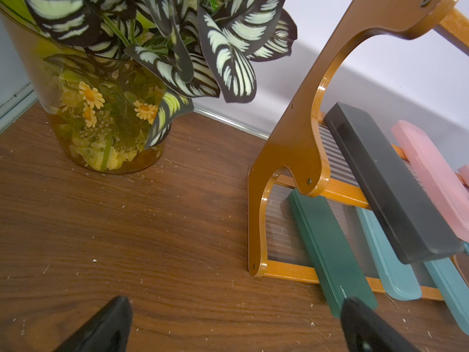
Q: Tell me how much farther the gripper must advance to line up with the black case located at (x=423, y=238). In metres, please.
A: approx. 0.08 m
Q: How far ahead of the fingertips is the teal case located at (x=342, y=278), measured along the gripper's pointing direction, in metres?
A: approx. 0.15 m
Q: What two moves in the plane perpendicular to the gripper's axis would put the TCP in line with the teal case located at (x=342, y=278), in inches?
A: 6 in right, 6 in down
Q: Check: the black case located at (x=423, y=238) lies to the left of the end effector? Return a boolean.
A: false
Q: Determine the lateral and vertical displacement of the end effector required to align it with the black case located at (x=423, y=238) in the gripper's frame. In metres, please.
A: 0.16 m right, 0.03 m down
